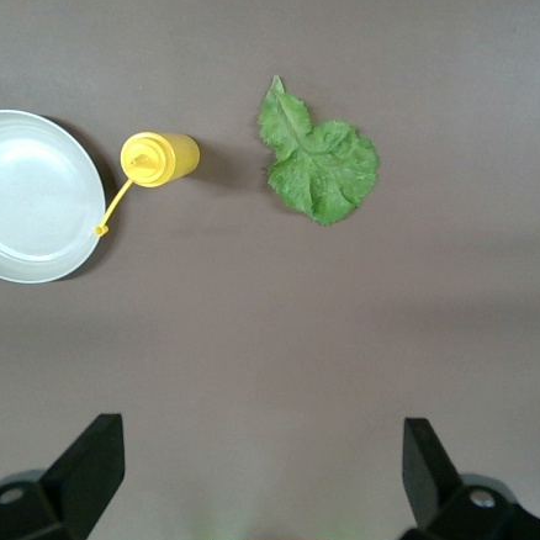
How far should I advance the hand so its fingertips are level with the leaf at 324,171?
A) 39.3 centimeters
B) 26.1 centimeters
A
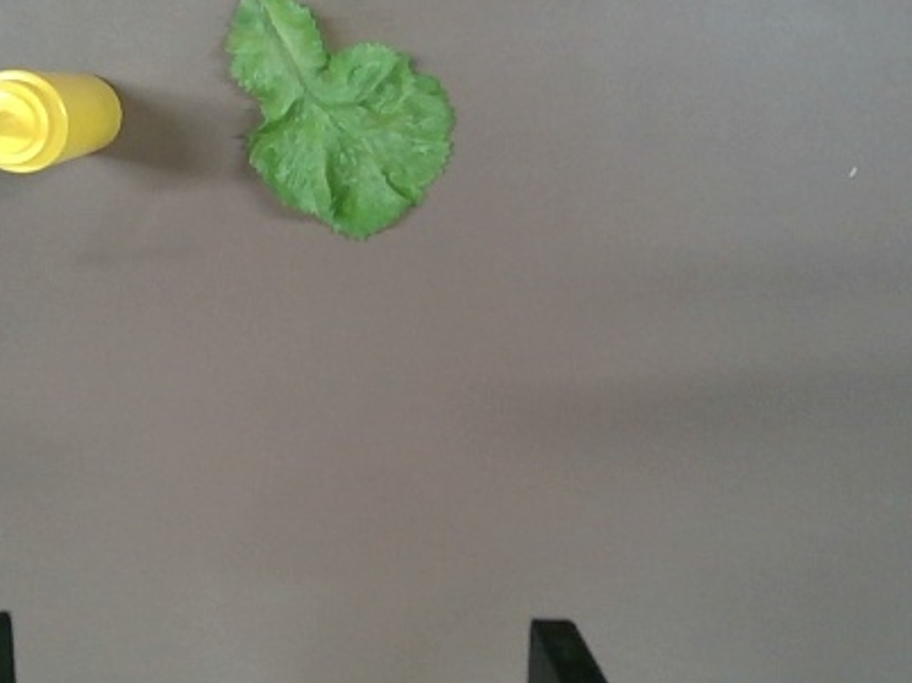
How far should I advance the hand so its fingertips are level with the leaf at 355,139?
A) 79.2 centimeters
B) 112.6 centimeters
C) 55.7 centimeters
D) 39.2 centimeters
D
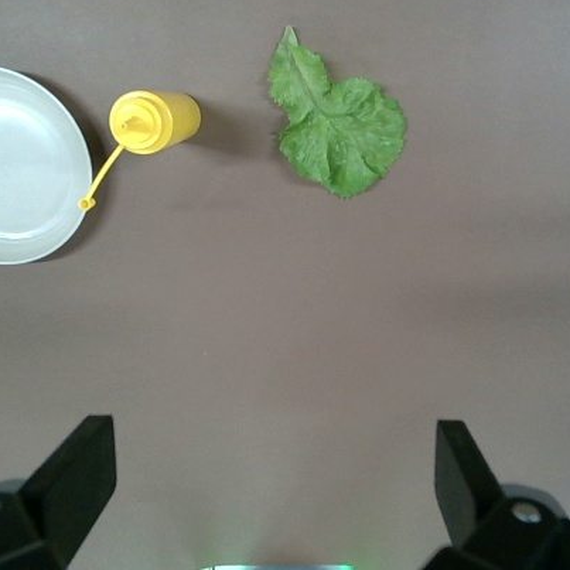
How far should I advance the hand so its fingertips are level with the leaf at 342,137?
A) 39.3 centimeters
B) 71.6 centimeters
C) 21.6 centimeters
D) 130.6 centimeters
A
